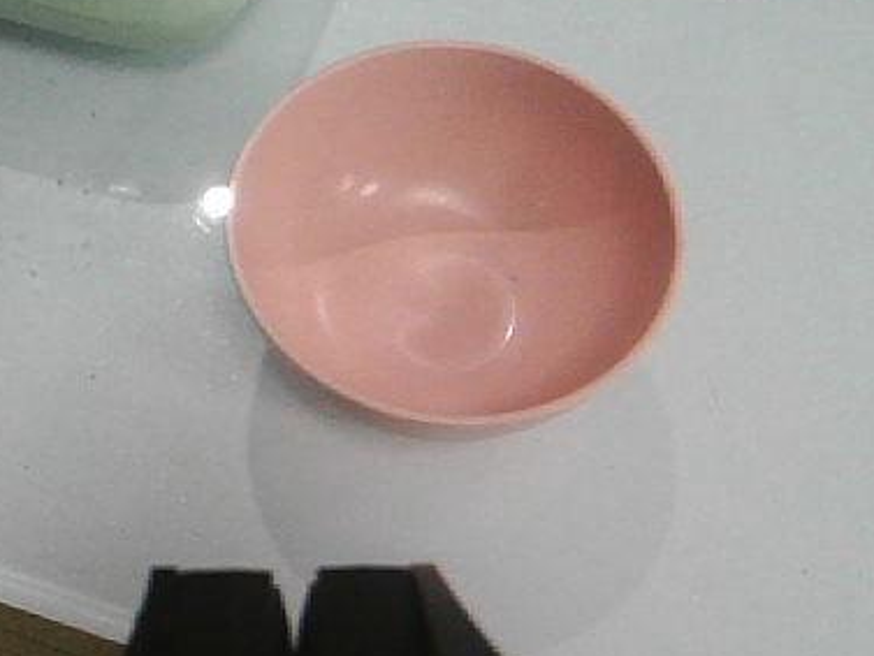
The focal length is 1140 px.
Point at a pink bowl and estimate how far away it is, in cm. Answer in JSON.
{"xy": [453, 221], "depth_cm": 39.1}
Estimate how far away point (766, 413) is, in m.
0.372
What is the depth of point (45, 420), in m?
0.373
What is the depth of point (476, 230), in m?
0.389
